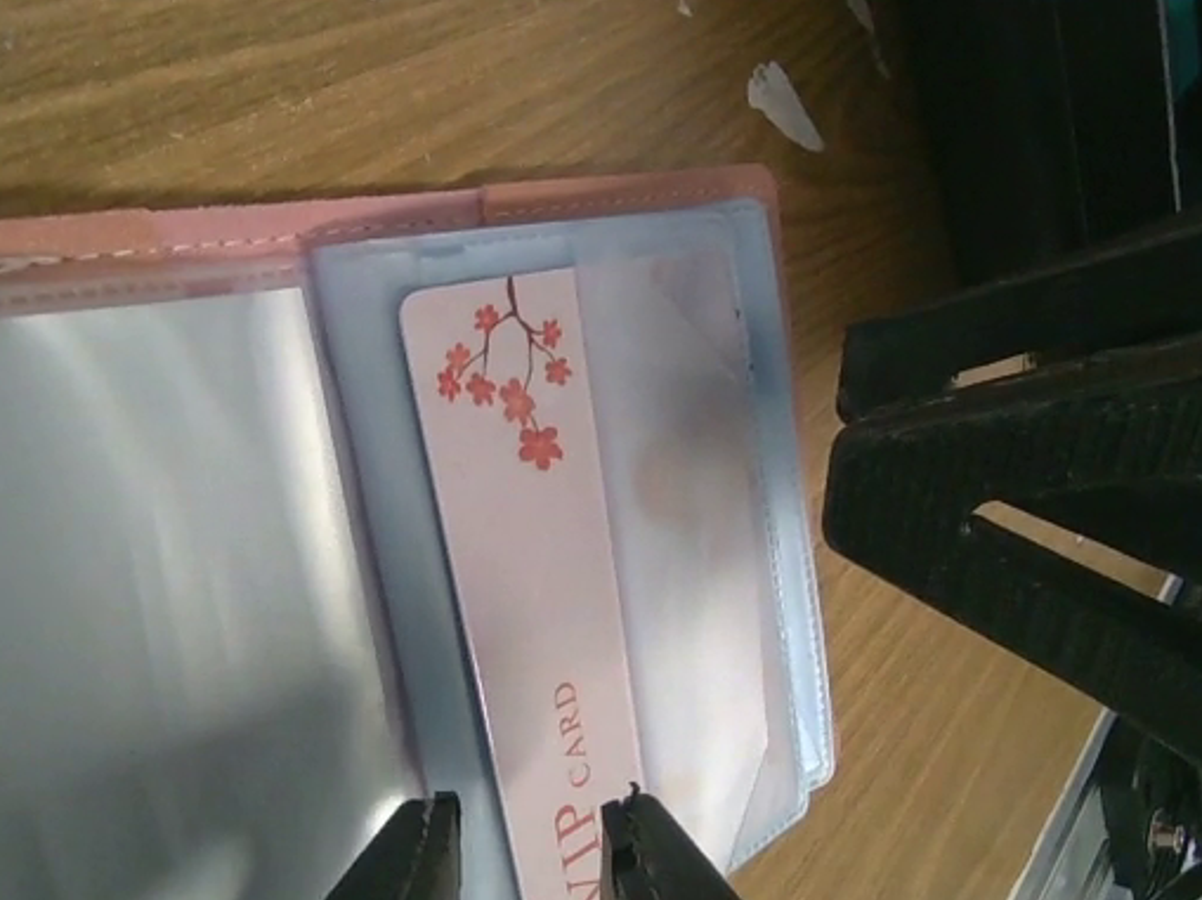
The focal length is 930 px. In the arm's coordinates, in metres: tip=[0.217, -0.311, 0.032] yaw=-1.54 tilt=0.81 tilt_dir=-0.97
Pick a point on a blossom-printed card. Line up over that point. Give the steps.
Blossom-printed card: at (492, 346)
Where the gripper would land: (435, 812)
Offset right in the picture ≈ 0.008 m
Offset up in the picture ≈ 0.054 m
Picture right, in the arm's axes = (cos(yaw), sin(yaw)) = (cos(-1.54), sin(-1.54)) = (0.031, -1.000)
Picture up, in the arm's axes = (-sin(yaw), cos(yaw)) = (1.000, 0.031)
Move = offset right * picture right + offset up * picture up = 0.008 * (0.031, -1.000) + 0.054 * (1.000, 0.031) = (0.054, -0.006) m
Target = tip + move = (0.217, -0.311) + (0.054, -0.006) = (0.271, -0.317) m
Distance to move = sqrt(0.054^2 + (-0.006)^2) = 0.054 m
Lined up before the move (within 0.02 m)? 0.054 >= 0.02, so no
